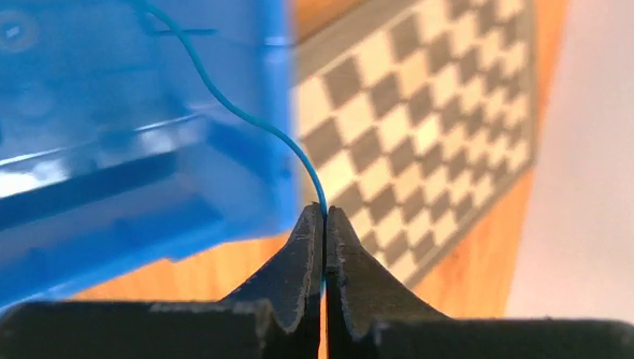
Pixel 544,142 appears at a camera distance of 22.6 inches.
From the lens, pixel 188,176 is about 10.8 inches away.
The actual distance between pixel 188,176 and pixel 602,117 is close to 18.3 inches.
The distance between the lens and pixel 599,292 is 22.9 inches.
